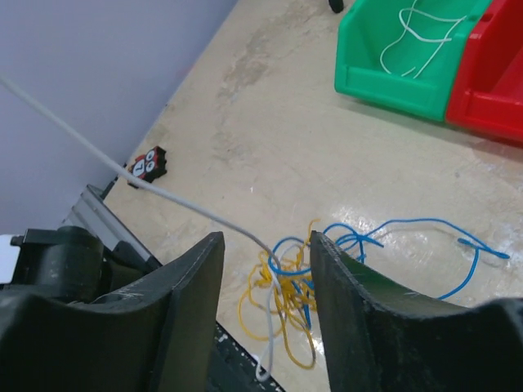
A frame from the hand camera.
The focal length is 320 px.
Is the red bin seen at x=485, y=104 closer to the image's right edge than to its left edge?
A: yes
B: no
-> A
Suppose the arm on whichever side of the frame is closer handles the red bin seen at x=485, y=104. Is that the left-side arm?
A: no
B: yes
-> A
